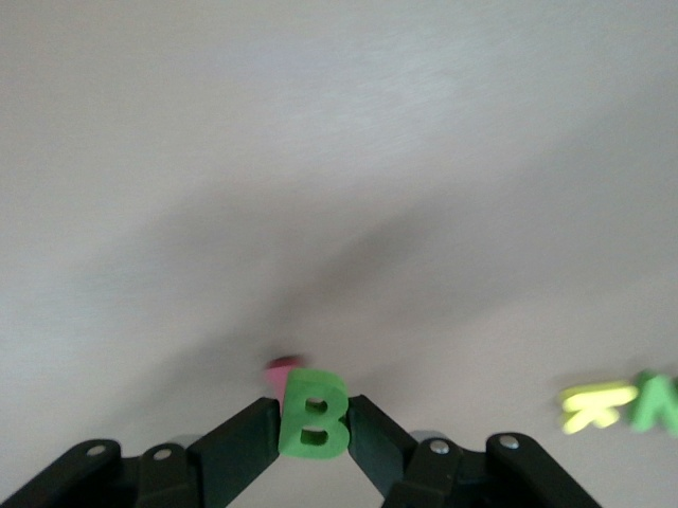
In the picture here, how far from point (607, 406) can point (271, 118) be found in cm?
22.3

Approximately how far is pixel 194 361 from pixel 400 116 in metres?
0.16

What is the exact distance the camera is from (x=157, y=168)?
0.622 feet

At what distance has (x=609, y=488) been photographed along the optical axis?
22.4 cm

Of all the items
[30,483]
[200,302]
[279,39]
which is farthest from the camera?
[200,302]

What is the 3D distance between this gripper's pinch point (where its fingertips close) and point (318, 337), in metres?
0.05

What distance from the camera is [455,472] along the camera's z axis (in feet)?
0.33

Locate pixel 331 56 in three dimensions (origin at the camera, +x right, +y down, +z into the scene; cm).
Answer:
(-0.5, -8.9, 18.2)

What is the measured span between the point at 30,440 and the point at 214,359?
0.11m

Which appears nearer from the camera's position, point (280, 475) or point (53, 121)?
point (53, 121)

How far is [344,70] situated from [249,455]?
158 millimetres

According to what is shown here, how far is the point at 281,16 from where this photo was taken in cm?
17.8

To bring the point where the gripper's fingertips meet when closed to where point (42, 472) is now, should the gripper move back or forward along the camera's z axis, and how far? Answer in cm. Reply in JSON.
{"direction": "back", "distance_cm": 6.9}

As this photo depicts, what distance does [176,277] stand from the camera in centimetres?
20.0

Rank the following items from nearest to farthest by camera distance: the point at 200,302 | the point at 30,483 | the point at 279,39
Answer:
the point at 30,483 → the point at 279,39 → the point at 200,302

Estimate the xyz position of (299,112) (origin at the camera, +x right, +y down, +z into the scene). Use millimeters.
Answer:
(-19, -65, 186)

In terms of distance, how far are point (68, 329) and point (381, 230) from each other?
0.16 m

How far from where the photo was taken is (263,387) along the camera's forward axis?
8.30 inches

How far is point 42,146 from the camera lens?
0.614ft

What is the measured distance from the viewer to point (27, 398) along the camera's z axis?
0.21 meters

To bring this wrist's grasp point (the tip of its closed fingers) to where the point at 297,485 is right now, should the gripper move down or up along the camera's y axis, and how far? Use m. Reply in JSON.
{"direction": "down", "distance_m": 0.066}

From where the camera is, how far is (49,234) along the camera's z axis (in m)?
0.20

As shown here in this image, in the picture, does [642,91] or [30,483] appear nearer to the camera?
[30,483]

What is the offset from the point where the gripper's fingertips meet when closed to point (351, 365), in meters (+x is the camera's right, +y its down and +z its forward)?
(0.016, -0.004, 0.045)

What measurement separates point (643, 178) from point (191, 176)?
0.21 m

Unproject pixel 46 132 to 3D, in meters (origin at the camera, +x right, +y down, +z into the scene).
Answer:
(-0.135, -0.056, 0.186)
